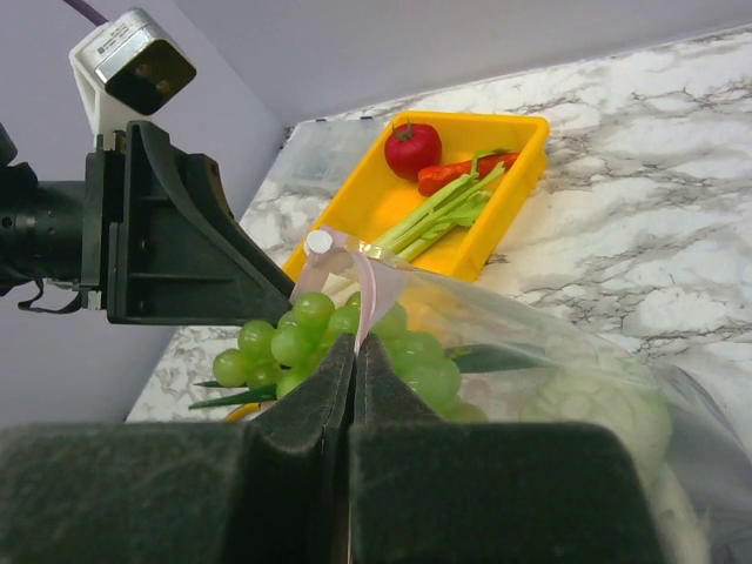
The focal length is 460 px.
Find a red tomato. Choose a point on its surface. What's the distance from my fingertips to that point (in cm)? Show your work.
Where the fingertips would meet: pixel (360, 345), depth ≈ 14.9 cm
Red tomato: pixel (414, 143), depth ≈ 61.6 cm
Forward = object depth - fingertip depth = 61.6 - 14.9 = 46.7 cm
Right of the fingertips ≈ 5.3 cm
Down from the fingertips ≈ -20.7 cm
Distance = sqrt(forward^2 + right^2 + down^2) = sqrt(46.7^2 + 5.3^2 + (-20.7)^2) = 51.4 cm
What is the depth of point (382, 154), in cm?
66.5
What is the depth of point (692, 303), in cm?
39.6
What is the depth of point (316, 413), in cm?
8.5
